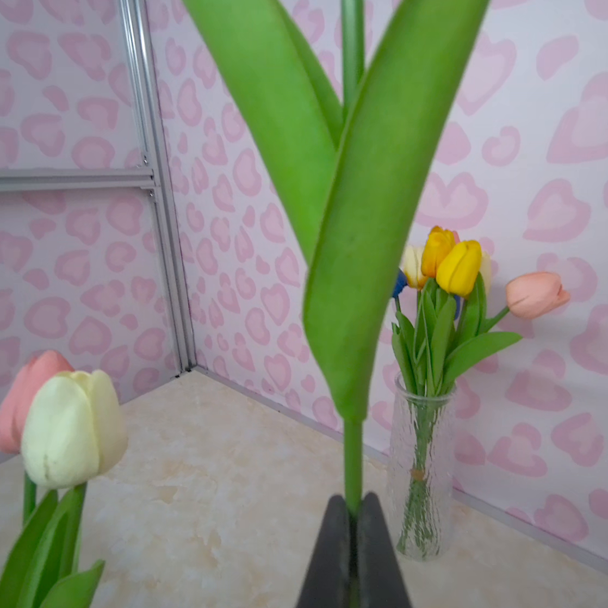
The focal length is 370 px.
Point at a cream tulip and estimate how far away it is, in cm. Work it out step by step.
Location: (75, 436)
Edge pixels: (55, 374), (84, 481)
Size in pixels = sqrt((84 - 55)^2 + (481 - 374)^2) = 111 px
Real size ≈ 4.3 cm
Distance from the camera = focal length * real size / size in pixels = 370 * 4.3 / 111 = 14.3 cm
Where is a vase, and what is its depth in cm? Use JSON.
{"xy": [420, 472], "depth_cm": 40.2}
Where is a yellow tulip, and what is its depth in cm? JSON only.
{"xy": [459, 268], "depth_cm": 30.7}
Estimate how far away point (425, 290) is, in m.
0.374
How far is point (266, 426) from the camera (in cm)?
64.4
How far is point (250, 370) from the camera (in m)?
0.762
